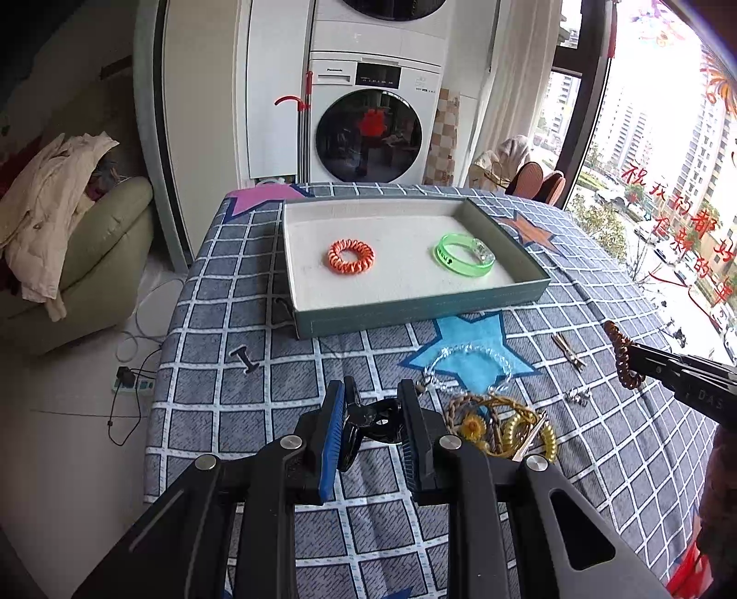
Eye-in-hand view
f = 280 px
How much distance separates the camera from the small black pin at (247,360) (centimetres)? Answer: 22.2 centimetres.
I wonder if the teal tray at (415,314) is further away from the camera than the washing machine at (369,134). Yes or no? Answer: No.
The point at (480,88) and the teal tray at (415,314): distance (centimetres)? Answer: 164.7 centimetres.
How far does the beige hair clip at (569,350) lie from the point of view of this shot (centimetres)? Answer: 25.8 centimetres.
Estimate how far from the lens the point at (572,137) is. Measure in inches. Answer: 32.0 inches.
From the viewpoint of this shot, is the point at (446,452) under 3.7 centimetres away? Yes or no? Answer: No.
